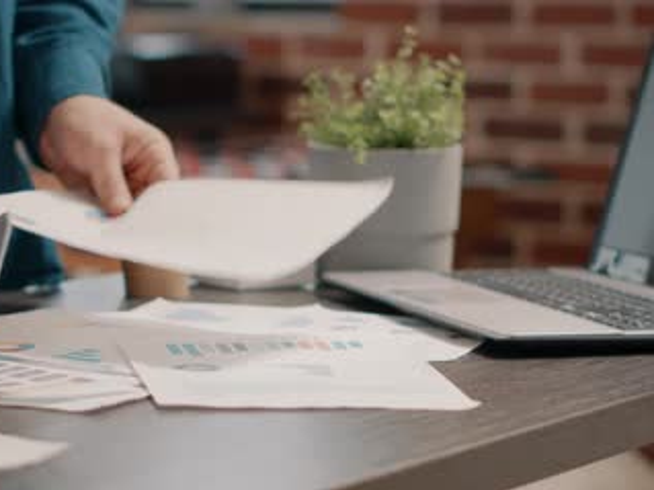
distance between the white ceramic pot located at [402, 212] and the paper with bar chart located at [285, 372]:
0.40 m
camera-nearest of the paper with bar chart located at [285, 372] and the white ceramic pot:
the paper with bar chart
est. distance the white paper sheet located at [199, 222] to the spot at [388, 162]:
0.21 m
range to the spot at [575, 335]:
1.52 m
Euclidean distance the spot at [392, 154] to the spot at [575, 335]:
0.33 m
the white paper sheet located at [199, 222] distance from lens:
1.67 m
